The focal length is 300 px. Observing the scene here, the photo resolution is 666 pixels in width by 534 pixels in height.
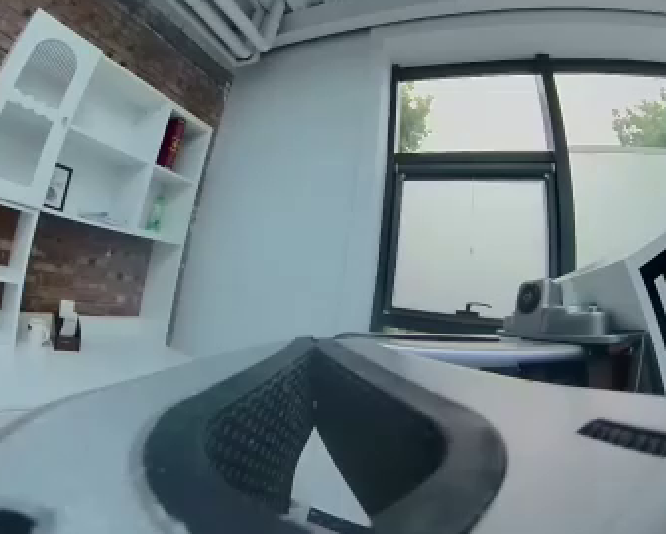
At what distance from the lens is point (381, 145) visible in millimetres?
1530

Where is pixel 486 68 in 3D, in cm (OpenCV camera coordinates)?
(102.8, -121.8, 153.9)

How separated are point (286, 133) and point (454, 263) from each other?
1230 millimetres

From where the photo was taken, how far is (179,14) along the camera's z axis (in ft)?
4.226

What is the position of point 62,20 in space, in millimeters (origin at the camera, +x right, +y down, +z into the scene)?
(-1265, -1046, 755)

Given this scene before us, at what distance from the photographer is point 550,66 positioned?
4.420 feet

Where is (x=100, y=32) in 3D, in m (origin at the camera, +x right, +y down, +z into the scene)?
(-1.187, -1.104, 0.944)

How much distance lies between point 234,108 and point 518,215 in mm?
1951

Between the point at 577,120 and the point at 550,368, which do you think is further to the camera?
the point at 577,120

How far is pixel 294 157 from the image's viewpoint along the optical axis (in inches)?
63.84

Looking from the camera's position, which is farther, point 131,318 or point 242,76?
point 242,76

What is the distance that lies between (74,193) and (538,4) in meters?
2.606

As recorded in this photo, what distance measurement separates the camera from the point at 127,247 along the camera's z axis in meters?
1.422

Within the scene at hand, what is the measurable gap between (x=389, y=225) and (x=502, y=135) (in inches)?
34.35

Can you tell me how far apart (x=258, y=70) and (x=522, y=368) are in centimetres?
231.1

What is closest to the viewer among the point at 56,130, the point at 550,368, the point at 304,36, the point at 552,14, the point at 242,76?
the point at 550,368

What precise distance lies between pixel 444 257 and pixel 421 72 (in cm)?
123.5

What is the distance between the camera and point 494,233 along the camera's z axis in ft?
5.030

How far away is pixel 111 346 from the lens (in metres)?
1.166

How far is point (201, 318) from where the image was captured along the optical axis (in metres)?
1.753

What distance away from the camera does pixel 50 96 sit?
2.240 feet

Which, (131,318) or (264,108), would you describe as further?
(264,108)

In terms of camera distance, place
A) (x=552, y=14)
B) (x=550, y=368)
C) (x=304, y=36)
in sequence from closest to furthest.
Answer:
(x=550, y=368), (x=552, y=14), (x=304, y=36)
